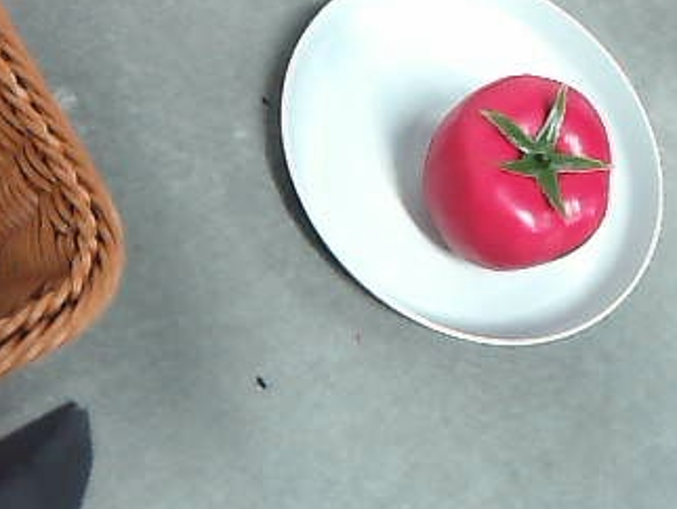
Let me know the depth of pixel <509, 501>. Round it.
around 39 centimetres

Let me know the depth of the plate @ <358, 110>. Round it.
around 43 centimetres

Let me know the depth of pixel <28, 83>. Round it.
around 32 centimetres

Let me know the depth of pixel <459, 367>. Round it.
around 40 centimetres

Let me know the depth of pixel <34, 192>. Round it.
around 33 centimetres

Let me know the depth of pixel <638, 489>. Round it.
around 41 centimetres

